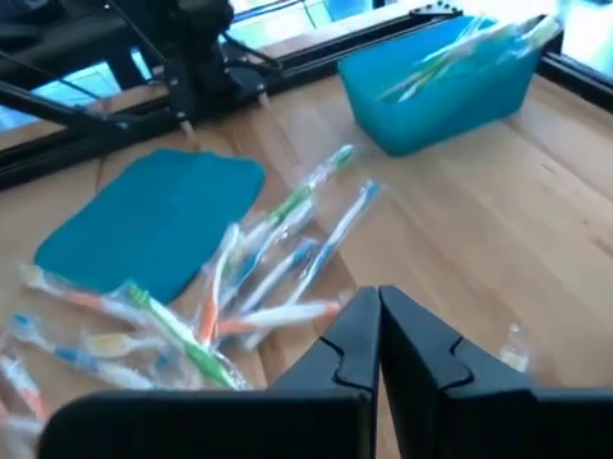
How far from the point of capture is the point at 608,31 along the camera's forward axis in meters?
2.067

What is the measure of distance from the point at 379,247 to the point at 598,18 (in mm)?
2722

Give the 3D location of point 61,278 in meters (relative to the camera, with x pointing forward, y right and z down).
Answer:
(0.403, -0.225, 0.046)

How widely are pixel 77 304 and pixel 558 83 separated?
0.546 meters

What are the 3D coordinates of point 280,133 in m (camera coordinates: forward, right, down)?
(0.502, -0.030, -0.116)

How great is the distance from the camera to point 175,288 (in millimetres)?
362

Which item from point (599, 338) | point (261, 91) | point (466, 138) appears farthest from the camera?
point (261, 91)

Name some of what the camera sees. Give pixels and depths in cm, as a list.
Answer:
- flat teal lid (152, 223): 43.3 cm

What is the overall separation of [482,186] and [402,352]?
0.331 meters

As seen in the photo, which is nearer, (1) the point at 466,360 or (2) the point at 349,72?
(1) the point at 466,360

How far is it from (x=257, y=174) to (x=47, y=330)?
0.772ft

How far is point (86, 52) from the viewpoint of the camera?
739mm

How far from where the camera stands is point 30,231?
1.550ft

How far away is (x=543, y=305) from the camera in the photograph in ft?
0.902

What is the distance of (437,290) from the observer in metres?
0.304

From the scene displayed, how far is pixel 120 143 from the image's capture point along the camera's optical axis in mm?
557

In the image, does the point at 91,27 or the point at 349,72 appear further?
the point at 91,27

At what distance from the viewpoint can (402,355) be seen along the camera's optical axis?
0.250ft
